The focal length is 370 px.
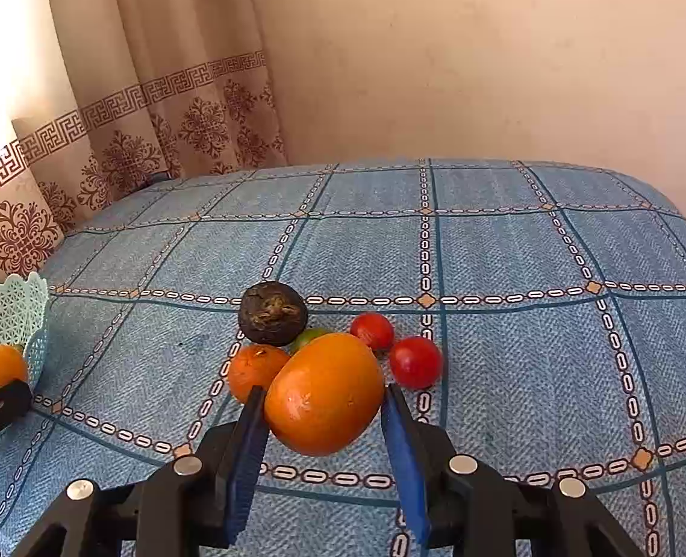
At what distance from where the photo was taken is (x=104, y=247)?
0.39m

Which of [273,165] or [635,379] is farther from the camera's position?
[273,165]

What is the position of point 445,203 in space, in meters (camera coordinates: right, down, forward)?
(0.104, -0.076, 0.362)

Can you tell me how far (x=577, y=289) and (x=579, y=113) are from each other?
2.993ft

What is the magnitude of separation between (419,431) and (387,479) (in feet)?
0.29

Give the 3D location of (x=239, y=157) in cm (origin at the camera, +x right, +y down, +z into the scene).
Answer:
(-24.1, -28.9, 82.4)

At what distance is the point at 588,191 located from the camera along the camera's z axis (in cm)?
34.0

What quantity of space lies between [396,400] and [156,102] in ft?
2.44

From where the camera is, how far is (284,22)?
872mm

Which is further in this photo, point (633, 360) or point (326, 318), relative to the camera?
point (326, 318)

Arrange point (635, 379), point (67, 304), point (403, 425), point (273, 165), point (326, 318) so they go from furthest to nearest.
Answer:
point (273, 165), point (67, 304), point (326, 318), point (635, 379), point (403, 425)

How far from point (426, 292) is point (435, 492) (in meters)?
0.20

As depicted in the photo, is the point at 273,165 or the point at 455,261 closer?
the point at 455,261

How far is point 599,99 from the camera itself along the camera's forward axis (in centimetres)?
77.3

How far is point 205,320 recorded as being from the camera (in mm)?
268

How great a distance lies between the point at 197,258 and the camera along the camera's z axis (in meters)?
0.33

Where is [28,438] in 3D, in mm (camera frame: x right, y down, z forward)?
(-233, 115, 181)

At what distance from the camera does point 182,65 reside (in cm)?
63.4

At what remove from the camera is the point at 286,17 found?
2.828ft

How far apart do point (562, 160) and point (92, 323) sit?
1.15 metres

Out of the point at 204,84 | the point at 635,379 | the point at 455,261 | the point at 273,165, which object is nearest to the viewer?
the point at 635,379

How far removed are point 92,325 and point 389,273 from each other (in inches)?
10.34

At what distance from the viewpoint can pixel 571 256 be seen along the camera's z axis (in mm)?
256
